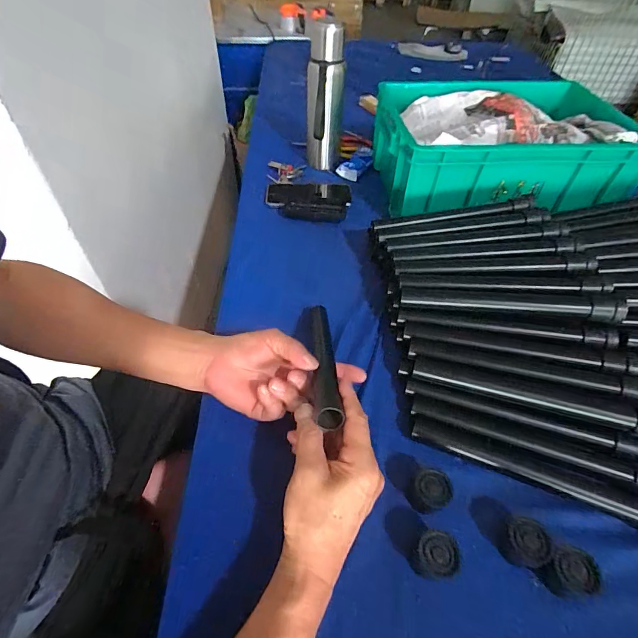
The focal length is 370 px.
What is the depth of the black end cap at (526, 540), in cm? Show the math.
Opposite edges: (526, 517), (526, 569)
Real span ≈ 4.5 cm
Span in pixels = 569 - 517 = 52 px
Depth = focal length × real span / span in pixels = 370 × 4.5 / 52 = 32.0 cm
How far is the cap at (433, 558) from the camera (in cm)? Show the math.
Opposite edges: (435, 529), (435, 580)
Real span ≈ 4.3 cm
Span in pixels = 580 - 529 = 51 px
Depth = focal length × real span / span in pixels = 370 × 4.3 / 51 = 31.2 cm
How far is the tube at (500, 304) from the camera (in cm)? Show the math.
Opposite edges: (399, 298), (628, 311)
Real span ≈ 27.3 cm
Span in pixels = √((628 - 399)² + (311 - 298)²) = 229 px
Depth = focal length × real span / span in pixels = 370 × 27.3 / 229 = 44.1 cm
